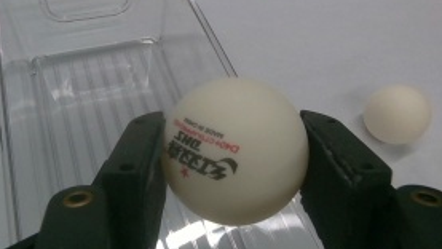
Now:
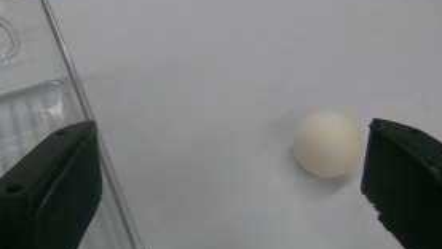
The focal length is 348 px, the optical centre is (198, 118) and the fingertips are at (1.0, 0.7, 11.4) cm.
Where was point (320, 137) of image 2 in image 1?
[393, 110]
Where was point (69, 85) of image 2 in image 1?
[161, 45]
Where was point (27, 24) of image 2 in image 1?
out of view
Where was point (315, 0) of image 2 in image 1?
out of view
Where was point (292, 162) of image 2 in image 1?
[361, 128]
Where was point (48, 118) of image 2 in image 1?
[138, 75]
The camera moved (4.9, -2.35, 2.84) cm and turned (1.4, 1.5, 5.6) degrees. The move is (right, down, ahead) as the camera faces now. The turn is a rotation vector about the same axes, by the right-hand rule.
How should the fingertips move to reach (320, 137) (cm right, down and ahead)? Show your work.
Same point in image 1: (393, 110)
Lens distortion: small
With the camera's turn undone = (393, 110) rotated by (-1.4, -1.5, -5.6) degrees = (380, 100)
Parallax in x = 380 - 320 = 60 px
Pixels from centre = 380 - 198 = 182 px
Depth = (focal length × move right - pixels from centre × move ahead) / parallax = (348 × 4.9 - 182 × 2.84) / 60 = (1705.2 - 516.88) / 60 = 1188.32 / 60 = 19.8 cm
Right of the camera = (x - centre x) × depth / focal length = (320 - 198) × 19.8 / 348 = 6.9 cm
Down from the camera = (y - centre y) × depth / focal length = (137 - 118) × 19.8 / 348 = 1.1 cm
From the fingertips = (right, down, depth) - fingertips = (6.9, 1.1, 19.8) - (1.0, 0.7, 11.4) = (5.9, 0.4, 8.4) cm
Between the fingers? no
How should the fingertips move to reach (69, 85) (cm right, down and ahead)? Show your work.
Same point in image 1: (161, 45)
Lens distortion: small
With the camera's turn undone = (161, 45) rotated by (-1.4, -1.5, -5.6) degrees = (145, 58)
Parallax in x = 145 - 69 = 76 px
Pixels from centre = 145 - 198 = -53 px
Depth = (focal length × move right - pixels from centre × move ahead) / parallax = (348 × 4.9 - (-53) × 2.84) / 76 = (1705.2 - (-150.52)) / 76 = 1855.72 / 76 = 24.4 cm
Right of the camera = (x - centre x) × depth / focal length = (69 - 198) × 24.4 / 348 = -9.0 cm
Down from the camera = (y - centre y) × depth / focal length = (85 - 118) × 24.4 / 348 = -2.3 cm
From the fingertips = (right, down, depth) - fingertips = (-9.0, -2.3, 24.4) - (1.0, 0.7, 11.4) = (-10.0, -3.0, 13.0) cm
Between the fingers? no
